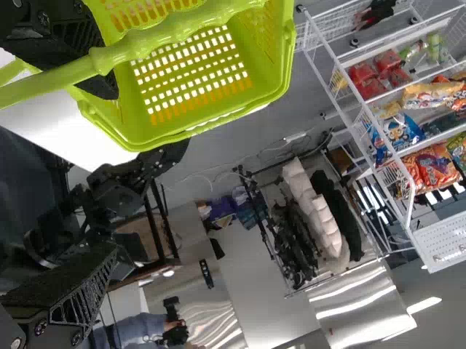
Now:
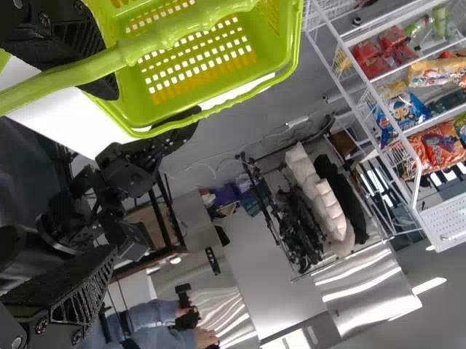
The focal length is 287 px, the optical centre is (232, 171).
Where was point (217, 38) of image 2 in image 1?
[215, 63]
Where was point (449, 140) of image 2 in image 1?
[442, 162]
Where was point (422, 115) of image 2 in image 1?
[416, 137]
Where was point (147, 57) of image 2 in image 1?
[147, 79]
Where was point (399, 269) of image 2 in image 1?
[394, 287]
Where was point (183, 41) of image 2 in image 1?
[182, 65]
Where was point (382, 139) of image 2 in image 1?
[377, 159]
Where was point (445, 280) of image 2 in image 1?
[440, 300]
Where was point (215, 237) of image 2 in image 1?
[209, 250]
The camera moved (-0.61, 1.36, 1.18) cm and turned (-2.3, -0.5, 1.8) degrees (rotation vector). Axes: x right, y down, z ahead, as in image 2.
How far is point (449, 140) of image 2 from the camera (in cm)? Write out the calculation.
Match in image 1: (442, 162)
Lens distortion: small
Corrected for the turn = (442, 162) rotated by (2.3, 0.5, -1.8) degrees = (446, 144)
Disparity in y = 144 − 140 = 4 px, too small to triangulate
Estimated depth ≈ 133.7 cm
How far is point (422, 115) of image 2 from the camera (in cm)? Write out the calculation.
Match in image 1: (416, 137)
Lens distortion: small
Corrected for the turn = (416, 137) rotated by (2.3, 0.5, -1.8) degrees = (419, 119)
Disparity in y = 119 − 115 = 4 px, too small to triangulate
Estimated depth ≈ 136.9 cm
